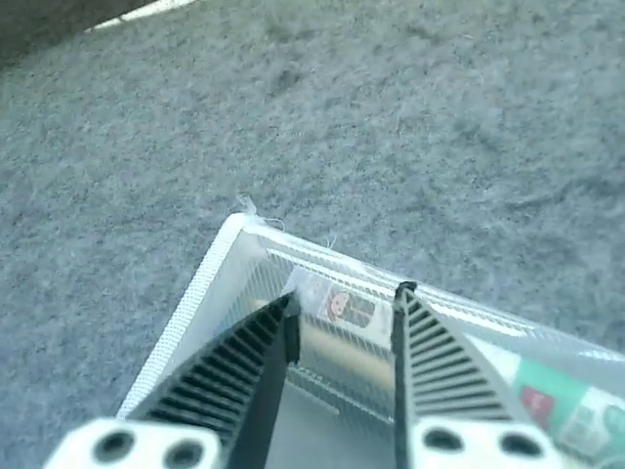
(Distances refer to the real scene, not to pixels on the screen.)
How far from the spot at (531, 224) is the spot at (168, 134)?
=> 19.7 centimetres
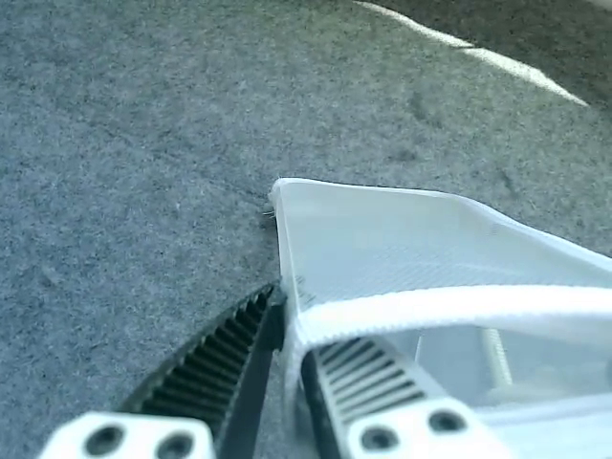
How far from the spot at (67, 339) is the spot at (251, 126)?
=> 19.2 centimetres
